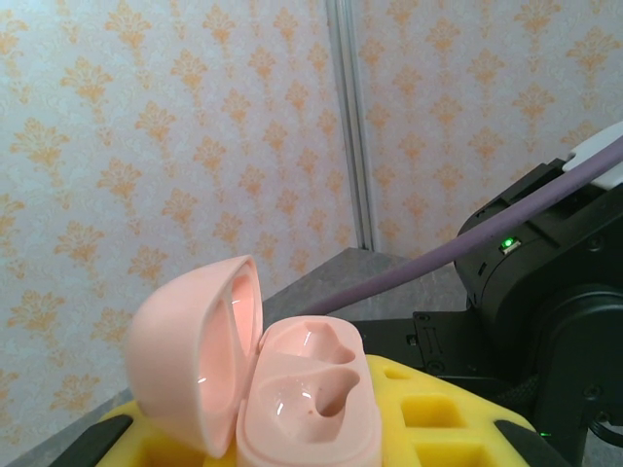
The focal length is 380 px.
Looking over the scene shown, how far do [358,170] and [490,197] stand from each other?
27.3 centimetres

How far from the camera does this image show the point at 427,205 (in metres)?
0.783

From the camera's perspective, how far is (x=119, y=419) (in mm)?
64

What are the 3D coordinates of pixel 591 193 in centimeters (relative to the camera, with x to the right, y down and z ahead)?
(10.6, -1.5, 14.1)

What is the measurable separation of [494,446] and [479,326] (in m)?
0.145

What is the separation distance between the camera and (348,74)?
0.764m

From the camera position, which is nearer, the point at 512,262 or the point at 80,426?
the point at 512,262

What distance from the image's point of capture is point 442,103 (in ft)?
2.259

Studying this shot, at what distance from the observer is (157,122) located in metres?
0.533

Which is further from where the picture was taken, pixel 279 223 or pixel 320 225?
pixel 320 225

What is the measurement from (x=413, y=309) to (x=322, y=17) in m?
0.571

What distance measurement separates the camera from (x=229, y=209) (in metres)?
0.640

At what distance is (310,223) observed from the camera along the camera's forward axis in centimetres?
78.5

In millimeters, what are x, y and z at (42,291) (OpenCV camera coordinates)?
(-318, 69, 457)

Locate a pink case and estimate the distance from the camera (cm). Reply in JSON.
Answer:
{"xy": [303, 399], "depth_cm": 6.4}

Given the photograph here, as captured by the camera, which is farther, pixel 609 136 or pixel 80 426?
pixel 80 426

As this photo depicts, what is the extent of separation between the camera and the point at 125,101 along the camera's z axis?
0.498 m

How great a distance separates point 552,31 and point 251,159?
0.491 meters
